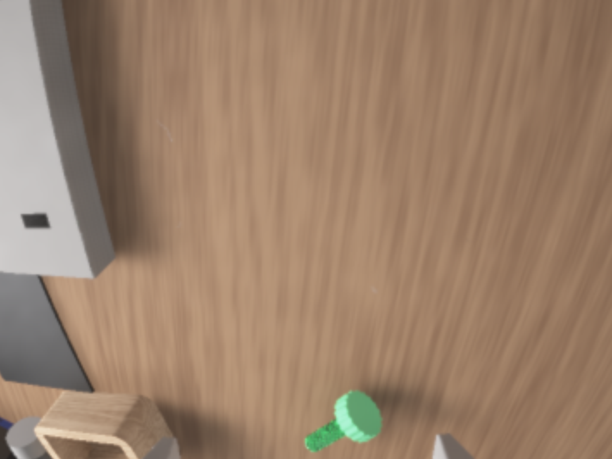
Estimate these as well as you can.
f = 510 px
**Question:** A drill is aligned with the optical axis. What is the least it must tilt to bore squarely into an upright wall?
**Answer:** ~61°

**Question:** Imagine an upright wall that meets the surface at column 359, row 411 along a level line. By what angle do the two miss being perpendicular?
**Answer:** ~90°

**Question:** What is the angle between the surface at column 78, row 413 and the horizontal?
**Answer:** ~90°

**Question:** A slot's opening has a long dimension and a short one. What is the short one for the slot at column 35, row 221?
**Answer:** ~7 mm

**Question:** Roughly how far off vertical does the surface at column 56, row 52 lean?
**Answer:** ~0°

